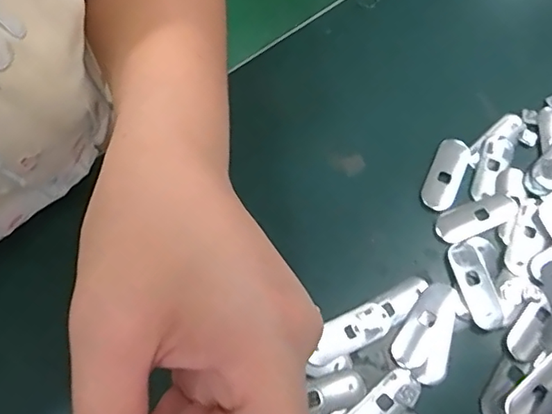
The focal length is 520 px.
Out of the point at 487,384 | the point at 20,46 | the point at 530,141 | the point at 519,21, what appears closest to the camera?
the point at 20,46

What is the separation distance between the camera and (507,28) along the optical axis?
374 millimetres

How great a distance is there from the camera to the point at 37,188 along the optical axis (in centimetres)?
25.7

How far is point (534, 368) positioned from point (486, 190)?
0.343ft

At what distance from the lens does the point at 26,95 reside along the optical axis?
0.207 metres

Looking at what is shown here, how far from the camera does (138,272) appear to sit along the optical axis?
134 mm

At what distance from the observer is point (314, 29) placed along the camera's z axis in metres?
0.370

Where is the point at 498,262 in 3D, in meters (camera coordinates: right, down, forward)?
(0.129, 0.032, 0.303)

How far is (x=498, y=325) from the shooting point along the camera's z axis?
0.286m

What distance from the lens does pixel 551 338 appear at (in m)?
0.284

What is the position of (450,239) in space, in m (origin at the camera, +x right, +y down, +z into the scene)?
(0.103, 0.019, 0.307)

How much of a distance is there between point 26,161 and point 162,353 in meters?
0.137

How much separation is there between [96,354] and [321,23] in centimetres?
30.2

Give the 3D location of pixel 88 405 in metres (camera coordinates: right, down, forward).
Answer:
(-0.048, 0.051, 0.134)

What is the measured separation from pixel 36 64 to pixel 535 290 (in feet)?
0.902

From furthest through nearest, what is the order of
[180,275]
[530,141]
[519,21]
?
[519,21]
[530,141]
[180,275]

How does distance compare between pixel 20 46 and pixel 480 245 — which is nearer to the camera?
pixel 20 46

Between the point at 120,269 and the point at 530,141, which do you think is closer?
the point at 120,269

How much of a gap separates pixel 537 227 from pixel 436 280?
70mm

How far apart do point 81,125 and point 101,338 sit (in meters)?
0.149

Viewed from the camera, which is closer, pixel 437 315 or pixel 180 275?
pixel 180 275

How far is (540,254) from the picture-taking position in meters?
0.296

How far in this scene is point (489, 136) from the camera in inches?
13.09
